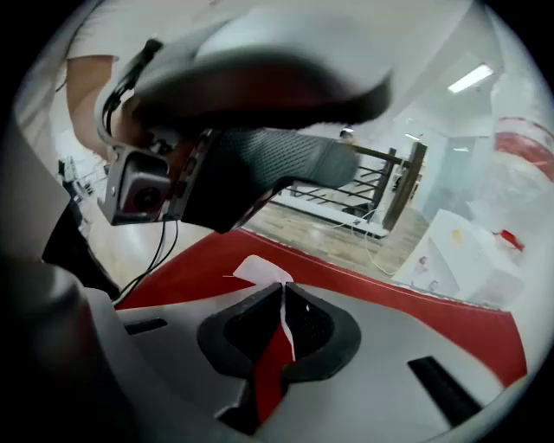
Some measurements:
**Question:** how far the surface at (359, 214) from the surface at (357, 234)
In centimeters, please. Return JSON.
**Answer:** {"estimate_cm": 38.8}

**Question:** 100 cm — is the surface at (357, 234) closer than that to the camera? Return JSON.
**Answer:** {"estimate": false}

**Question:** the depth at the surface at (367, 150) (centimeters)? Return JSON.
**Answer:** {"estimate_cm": 124.3}

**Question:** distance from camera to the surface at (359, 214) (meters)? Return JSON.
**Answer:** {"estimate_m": 1.813}

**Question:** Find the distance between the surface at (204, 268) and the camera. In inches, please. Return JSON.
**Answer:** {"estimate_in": 5.7}

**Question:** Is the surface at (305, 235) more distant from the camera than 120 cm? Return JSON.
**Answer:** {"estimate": true}

